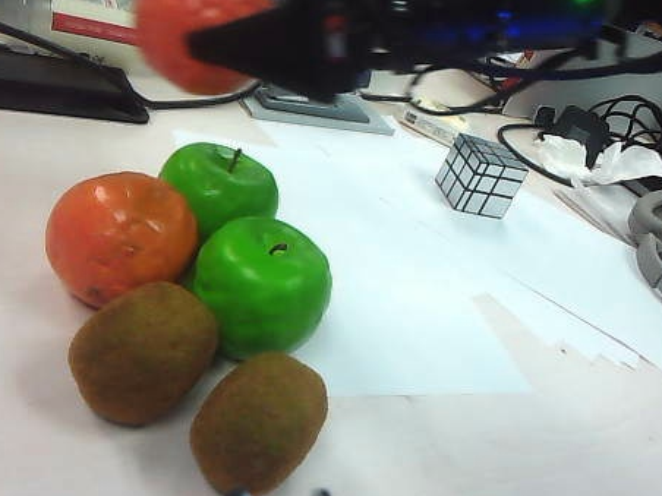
Q: Tell me which of point <362, 47> and point <18, 142> is more distant from the lens. Format: JSON
A: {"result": "point <18, 142>"}
Q: Estimate depth: point <94, 287>. In cm, please. Format: JSON
A: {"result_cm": 35.1}
Q: For the log: distance between point <18, 142> and point <94, 287>? In cm, please. Format: JSON
A: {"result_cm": 18.6}
Q: Between point <322, 113> and point <281, 493>, which is at greater depth? Format: JSON
A: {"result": "point <322, 113>"}
